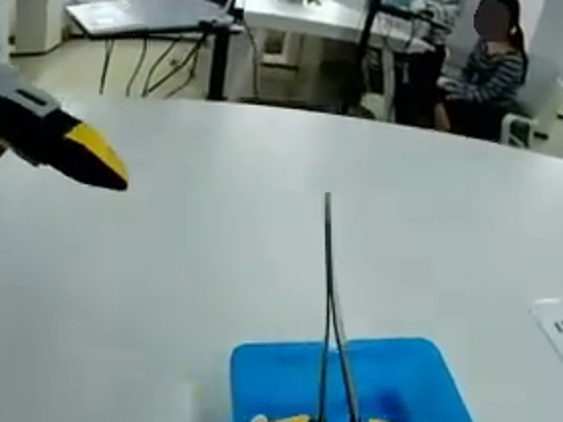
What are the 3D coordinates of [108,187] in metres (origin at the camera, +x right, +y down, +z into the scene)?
(-0.097, -0.014, 0.220)

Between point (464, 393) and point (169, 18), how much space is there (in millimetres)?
702

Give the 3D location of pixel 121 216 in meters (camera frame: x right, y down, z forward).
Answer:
(-0.150, 0.004, 0.373)

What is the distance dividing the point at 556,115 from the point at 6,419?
11.940 feet

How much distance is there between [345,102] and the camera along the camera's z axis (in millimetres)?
2321

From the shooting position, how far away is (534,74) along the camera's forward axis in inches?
73.30

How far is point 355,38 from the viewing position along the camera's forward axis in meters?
1.96

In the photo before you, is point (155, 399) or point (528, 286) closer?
point (155, 399)

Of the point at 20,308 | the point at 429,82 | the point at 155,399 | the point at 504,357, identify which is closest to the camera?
the point at 155,399

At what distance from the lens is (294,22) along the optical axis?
1.97m

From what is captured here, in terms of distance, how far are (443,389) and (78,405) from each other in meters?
0.21

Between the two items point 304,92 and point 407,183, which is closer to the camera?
point 407,183

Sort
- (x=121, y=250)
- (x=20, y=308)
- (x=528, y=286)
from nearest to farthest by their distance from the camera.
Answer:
1. (x=20, y=308)
2. (x=121, y=250)
3. (x=528, y=286)

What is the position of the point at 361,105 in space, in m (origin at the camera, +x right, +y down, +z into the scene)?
(0.455, -0.616, 2.352)

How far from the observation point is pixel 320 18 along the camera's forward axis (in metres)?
2.05

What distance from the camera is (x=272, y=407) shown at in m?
0.23

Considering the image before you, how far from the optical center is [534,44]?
3222 millimetres

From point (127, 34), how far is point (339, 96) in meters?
2.22

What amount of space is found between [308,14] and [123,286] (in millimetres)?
2170

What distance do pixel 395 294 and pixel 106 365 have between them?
23.5cm

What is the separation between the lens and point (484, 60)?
74.41 inches

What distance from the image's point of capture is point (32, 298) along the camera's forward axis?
0.893ft

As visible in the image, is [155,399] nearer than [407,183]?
Yes
